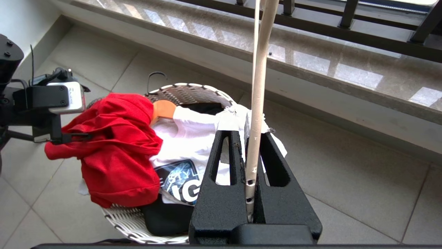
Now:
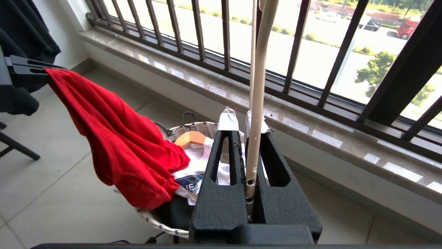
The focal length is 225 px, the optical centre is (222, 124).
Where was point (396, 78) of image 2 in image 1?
out of view
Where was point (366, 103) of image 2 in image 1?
[429, 4]
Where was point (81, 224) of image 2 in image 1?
[94, 202]
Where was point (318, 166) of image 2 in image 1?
[346, 112]
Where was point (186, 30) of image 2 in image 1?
out of view
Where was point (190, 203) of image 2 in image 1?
[164, 201]
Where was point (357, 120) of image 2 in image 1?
[410, 41]
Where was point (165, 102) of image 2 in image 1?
[153, 53]
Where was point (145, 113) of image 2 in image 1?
[134, 70]
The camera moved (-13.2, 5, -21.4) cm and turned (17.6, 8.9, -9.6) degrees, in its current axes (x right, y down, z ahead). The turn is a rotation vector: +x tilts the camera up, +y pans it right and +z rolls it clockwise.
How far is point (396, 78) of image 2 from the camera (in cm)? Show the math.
Same point in image 1: out of view, so can't triangulate
Depth by eye: about 57.1 cm
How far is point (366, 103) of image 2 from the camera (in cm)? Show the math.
Same point in image 1: (429, 4)
Lens distortion: small
Without the rotation = (429, 4) rotated by (-17.6, -8.9, 9.6) degrees = (368, 116)
Disparity in y = 116 - 103 = 13 px
Pixels from centre = 116 - 124 = -8 px
Depth = (focal length * move down - pixels from centre * move ahead) / disparity = (225 * 5 - (-8) * (-21.4)) / 13 = (1125 - 171.2) / 13 = 953.8 / 13 = 73.4 cm
